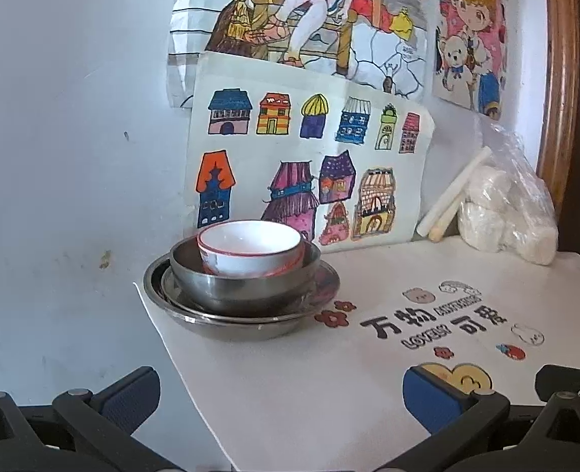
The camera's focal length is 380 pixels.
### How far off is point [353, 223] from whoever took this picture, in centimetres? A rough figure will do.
Approximately 52 cm

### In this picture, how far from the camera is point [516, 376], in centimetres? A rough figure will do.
Approximately 27 cm

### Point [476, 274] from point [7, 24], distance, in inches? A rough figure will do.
Approximately 25 in

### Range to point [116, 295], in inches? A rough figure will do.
Approximately 14 in

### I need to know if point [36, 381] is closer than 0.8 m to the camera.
Yep

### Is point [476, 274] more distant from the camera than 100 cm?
Nope

